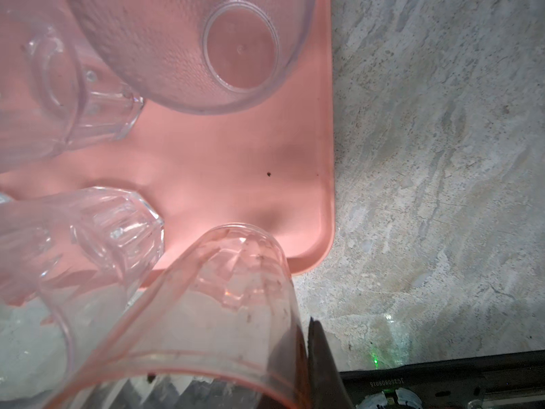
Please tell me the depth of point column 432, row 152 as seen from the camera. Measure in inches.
6.1 inches
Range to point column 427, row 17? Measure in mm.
131 millimeters
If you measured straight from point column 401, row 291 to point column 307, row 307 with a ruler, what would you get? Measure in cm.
8.2 centimeters
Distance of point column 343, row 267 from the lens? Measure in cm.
18.6 centimeters
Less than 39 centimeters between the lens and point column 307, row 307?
yep
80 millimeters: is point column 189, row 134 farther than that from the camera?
yep
